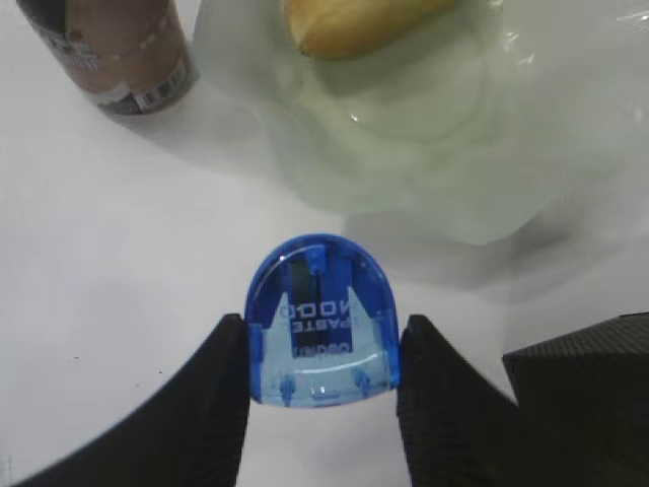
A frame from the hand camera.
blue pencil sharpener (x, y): (323, 320)
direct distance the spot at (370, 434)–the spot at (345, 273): 143 mm
